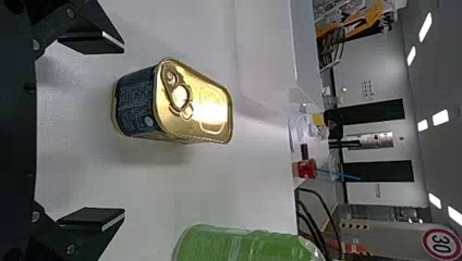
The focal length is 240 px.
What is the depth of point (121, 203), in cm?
17.3
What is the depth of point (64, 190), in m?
0.142
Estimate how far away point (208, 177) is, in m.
0.273
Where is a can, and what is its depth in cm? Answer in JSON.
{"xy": [172, 106], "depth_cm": 16.7}
